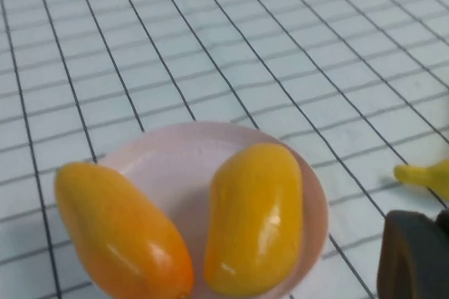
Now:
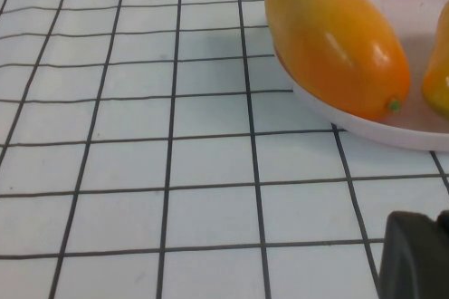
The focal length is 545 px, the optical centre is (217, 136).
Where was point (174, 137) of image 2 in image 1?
out of view
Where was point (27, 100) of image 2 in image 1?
out of view
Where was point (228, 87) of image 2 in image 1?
[38, 291]
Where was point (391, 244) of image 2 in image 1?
on the gripper
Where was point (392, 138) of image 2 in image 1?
out of view
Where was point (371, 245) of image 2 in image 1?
out of view
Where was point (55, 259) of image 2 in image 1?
out of view
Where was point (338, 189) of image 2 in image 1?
out of view
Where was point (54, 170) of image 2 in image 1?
out of view
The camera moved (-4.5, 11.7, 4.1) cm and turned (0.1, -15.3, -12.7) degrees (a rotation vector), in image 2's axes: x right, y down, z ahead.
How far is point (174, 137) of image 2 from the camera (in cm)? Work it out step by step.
In image 1: out of view, so can't triangulate
Depth ≈ 31.7 cm
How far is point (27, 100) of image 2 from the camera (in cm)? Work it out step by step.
In image 1: out of view, so can't triangulate
Depth ≈ 35.3 cm
